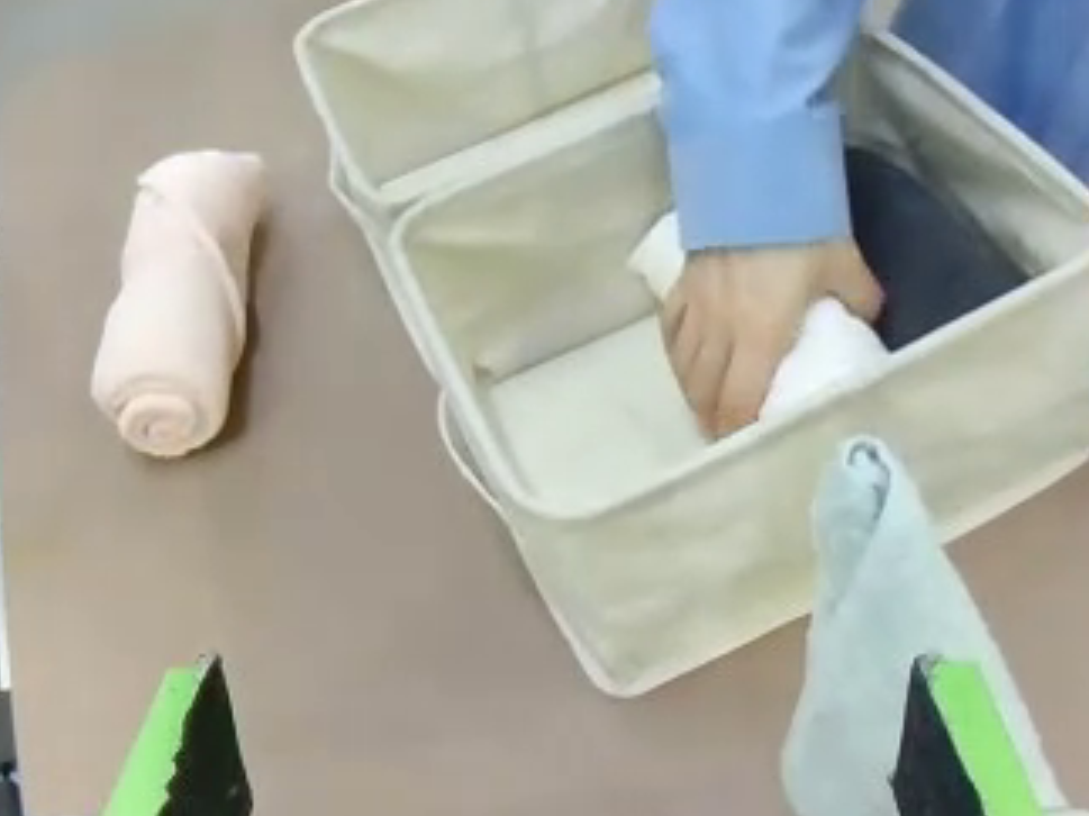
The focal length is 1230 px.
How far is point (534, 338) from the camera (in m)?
0.680
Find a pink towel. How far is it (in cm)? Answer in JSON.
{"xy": [180, 322], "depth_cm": 68.4}
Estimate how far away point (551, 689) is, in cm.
56.3
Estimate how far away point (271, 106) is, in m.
0.949
